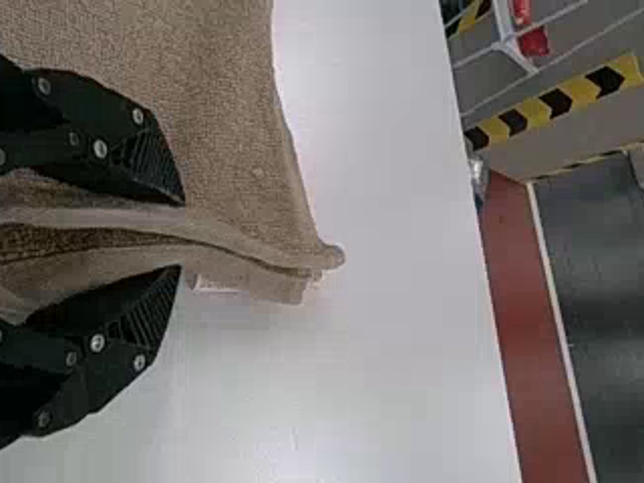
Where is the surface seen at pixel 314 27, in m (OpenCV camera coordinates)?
(-0.005, -0.155, 0.313)

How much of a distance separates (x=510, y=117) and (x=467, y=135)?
221 mm

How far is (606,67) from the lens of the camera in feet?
5.544

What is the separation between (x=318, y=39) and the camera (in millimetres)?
312

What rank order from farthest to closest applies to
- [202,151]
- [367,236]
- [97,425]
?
[367,236], [202,151], [97,425]

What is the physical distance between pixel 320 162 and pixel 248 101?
2.61 inches

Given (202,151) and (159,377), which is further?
(202,151)

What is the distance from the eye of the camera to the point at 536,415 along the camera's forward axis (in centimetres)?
218.0

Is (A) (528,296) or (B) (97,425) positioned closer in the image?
(B) (97,425)

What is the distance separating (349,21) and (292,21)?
0.217 ft

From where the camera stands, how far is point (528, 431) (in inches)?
82.64

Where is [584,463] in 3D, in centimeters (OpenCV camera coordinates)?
(146.4, 124.1, 239.8)

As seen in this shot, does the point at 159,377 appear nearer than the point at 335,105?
Yes

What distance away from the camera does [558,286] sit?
2.738 m

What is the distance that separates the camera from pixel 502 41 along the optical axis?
1649 millimetres

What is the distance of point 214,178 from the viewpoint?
223 millimetres

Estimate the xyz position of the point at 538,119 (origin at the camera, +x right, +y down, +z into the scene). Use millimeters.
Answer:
(964, -543, 1922)

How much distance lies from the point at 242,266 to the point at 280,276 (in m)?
0.023

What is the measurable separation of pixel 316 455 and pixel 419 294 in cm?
13.8

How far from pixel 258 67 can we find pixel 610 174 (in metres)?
5.282

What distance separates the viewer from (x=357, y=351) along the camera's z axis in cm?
26.3

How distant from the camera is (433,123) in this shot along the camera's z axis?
390 millimetres

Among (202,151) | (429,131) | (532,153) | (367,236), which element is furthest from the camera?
(532,153)
